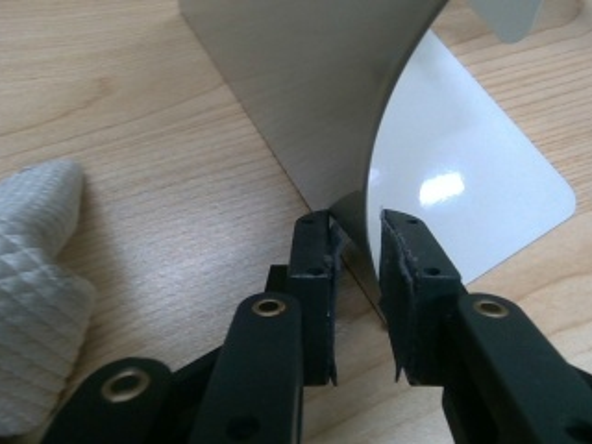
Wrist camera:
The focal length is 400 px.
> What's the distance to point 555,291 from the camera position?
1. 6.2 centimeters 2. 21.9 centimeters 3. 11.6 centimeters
3. 11.6 centimeters
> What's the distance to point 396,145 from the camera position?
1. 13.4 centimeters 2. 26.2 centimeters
1. 13.4 centimeters
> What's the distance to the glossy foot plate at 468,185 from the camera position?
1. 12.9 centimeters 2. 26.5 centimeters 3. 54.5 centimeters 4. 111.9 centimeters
1. 12.9 centimeters
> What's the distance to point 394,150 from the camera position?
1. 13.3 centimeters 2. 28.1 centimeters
1. 13.3 centimeters
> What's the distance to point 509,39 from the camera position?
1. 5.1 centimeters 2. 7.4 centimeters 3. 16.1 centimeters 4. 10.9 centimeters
3. 16.1 centimeters
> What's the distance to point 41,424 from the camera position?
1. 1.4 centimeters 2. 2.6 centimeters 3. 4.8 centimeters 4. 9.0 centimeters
4. 9.0 centimeters
